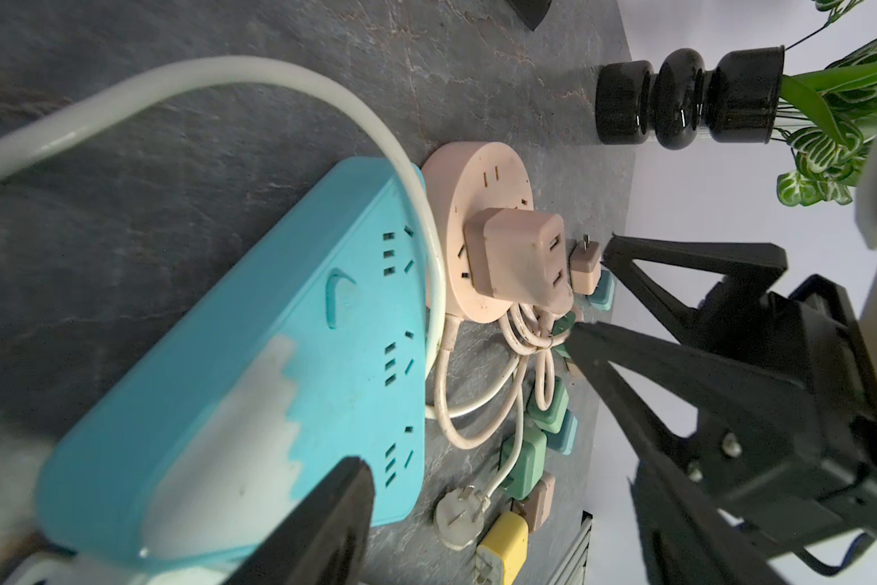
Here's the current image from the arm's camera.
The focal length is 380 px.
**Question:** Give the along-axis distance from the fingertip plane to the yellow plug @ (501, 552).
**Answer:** The yellow plug @ (501, 552): 11.1 cm.

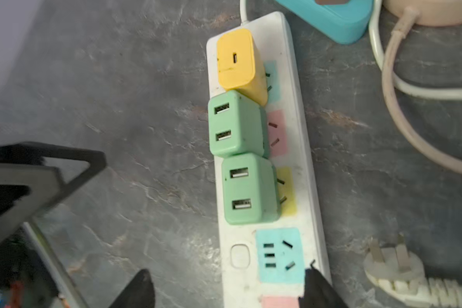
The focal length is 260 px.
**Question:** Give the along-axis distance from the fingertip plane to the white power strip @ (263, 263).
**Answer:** The white power strip @ (263, 263): 7.2 cm.

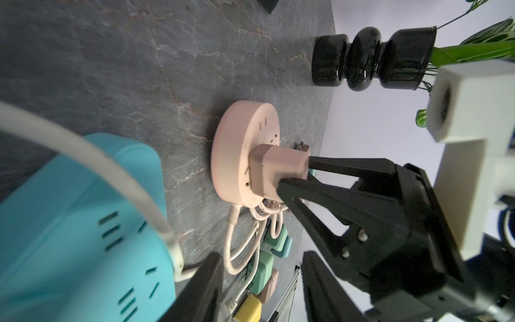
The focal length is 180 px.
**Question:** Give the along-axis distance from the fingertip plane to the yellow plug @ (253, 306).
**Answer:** The yellow plug @ (253, 306): 9.2 cm.

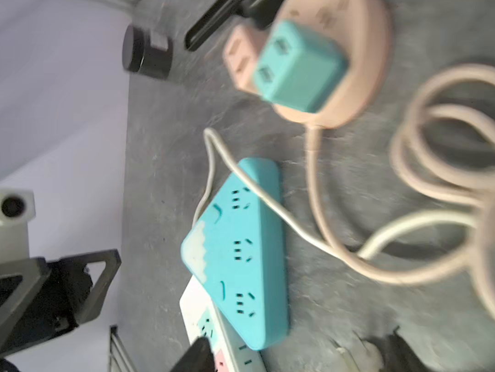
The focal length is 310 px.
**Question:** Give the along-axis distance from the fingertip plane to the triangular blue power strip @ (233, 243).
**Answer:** The triangular blue power strip @ (233, 243): 16.0 cm.

